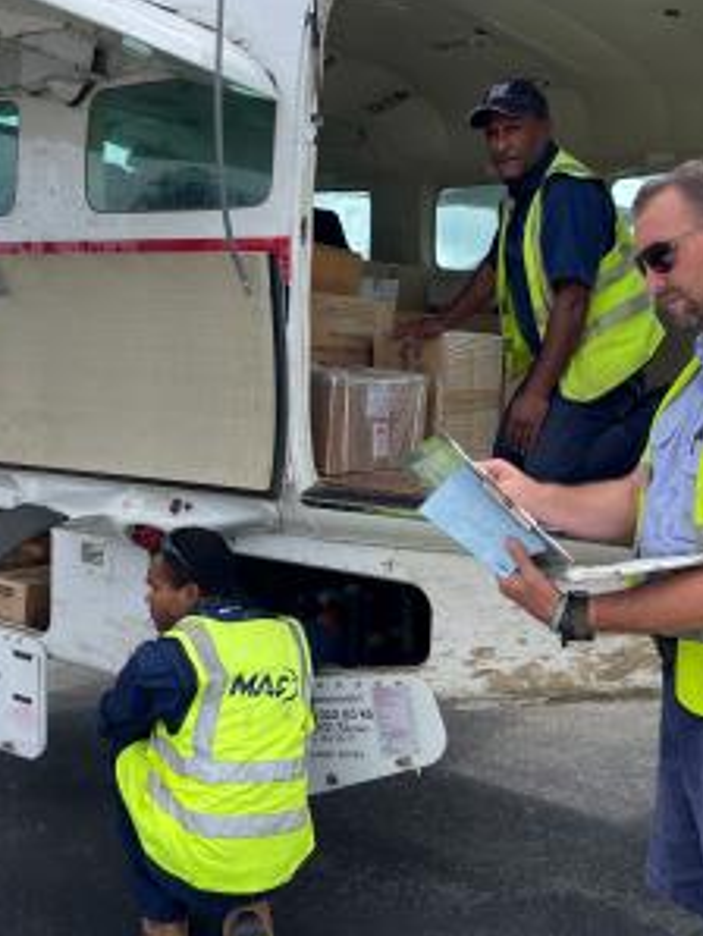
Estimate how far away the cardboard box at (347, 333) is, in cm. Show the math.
Edge pixels: (310, 322), (394, 322)
Actual size ≈ 26.9 cm
Apparent size = 394 - 310 = 84 px
Focal length ≈ 1250 px
Depth = focal length · actual size / apparent size = 1250 · 26.9 / 84 = 400.3 cm
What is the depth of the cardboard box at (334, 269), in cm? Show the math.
Edge pixels: (311, 269), (363, 269)
Actual size ≈ 17.4 cm
Apparent size = 363 - 311 = 52 px
Depth = focal length · actual size / apparent size = 1250 · 17.4 / 52 = 418.3 cm
